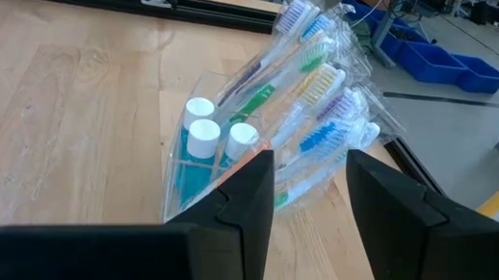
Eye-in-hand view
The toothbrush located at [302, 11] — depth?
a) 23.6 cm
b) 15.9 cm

a

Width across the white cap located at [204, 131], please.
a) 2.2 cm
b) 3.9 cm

a

